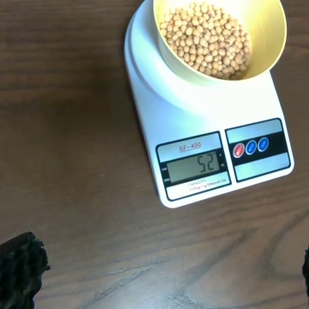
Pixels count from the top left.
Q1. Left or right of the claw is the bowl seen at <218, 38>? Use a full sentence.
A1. The side of the gripper that the bowl seen at <218, 38> is on is the right.

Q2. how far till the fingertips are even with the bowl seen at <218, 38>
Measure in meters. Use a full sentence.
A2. The approach depth from the fingertips to the bowl seen at <218, 38> is about 0.225 m.

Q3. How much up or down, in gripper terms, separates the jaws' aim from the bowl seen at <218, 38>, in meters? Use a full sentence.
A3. For the arm to point straight at the bowl seen at <218, 38>, its up/down shift in the gripper's own frame is 0.054 m up.

